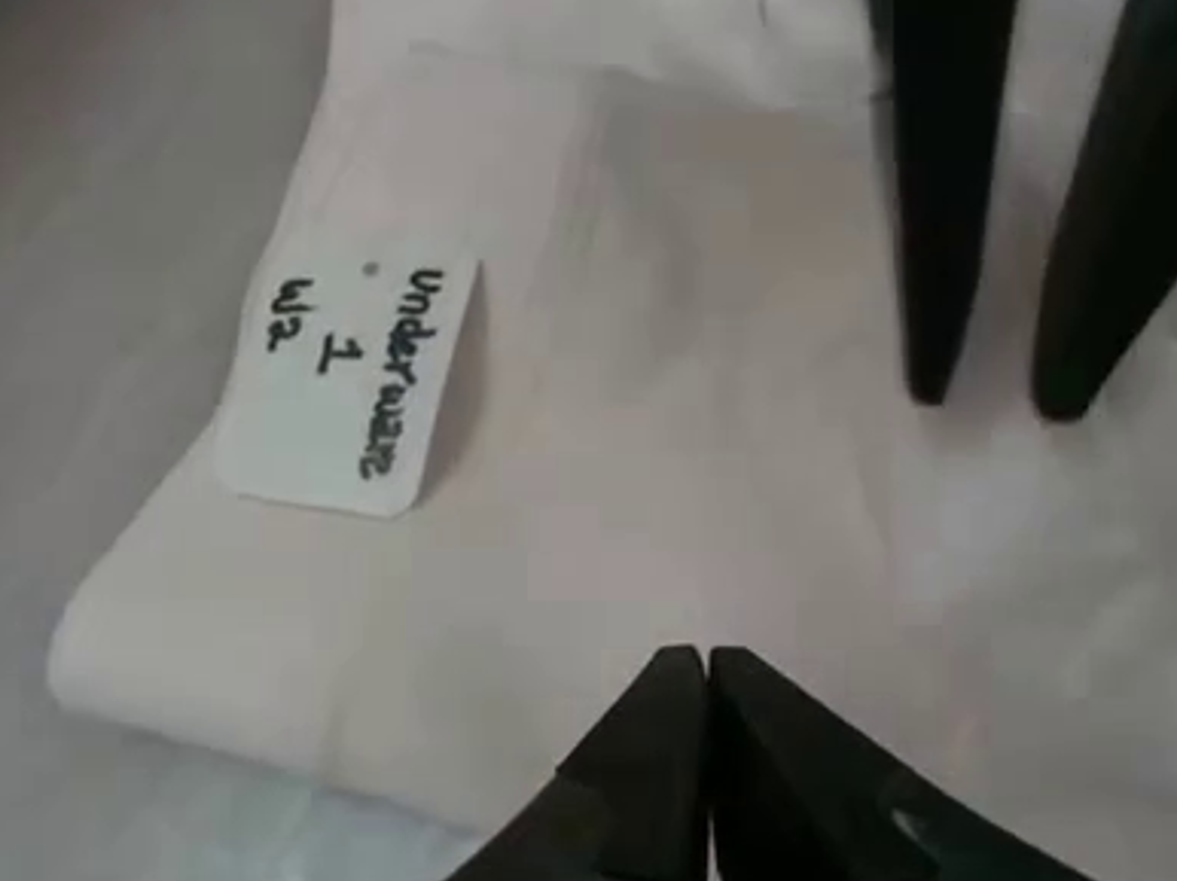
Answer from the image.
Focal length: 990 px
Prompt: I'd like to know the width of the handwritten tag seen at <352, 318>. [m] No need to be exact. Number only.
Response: 0.03

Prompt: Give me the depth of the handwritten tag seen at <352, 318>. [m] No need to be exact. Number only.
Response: 0.15

